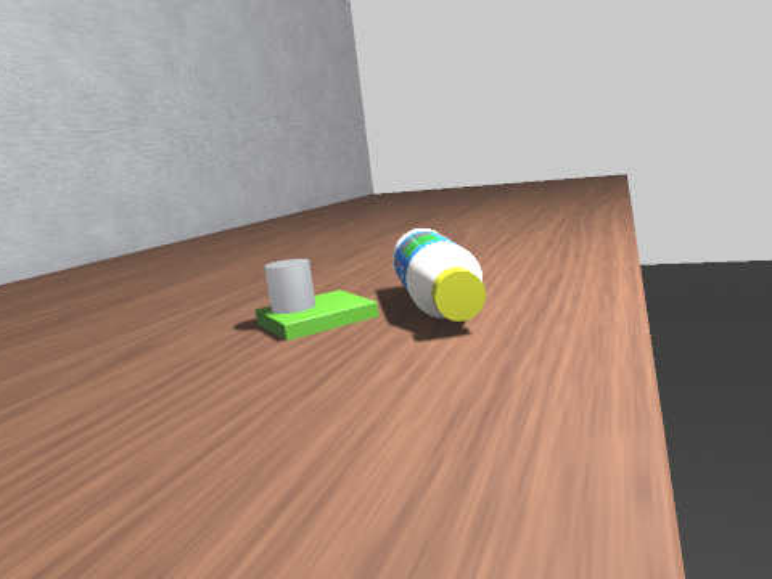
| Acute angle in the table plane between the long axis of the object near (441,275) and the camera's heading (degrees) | 4 |
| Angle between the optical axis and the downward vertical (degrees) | 77 |
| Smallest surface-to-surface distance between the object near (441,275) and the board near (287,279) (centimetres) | 2.2 |
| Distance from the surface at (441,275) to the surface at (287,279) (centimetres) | 11.4 |
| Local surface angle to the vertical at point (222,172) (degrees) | 0 |
